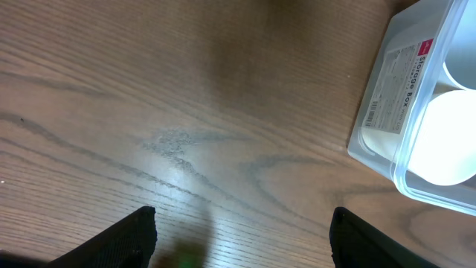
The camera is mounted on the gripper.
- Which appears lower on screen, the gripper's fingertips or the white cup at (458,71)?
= the gripper's fingertips
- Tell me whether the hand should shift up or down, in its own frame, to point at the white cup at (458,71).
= up
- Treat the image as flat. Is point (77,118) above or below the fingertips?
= above
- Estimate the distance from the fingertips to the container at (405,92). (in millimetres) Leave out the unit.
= 176
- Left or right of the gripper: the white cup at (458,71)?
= right
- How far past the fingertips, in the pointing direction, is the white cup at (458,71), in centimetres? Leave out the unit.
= 13.1
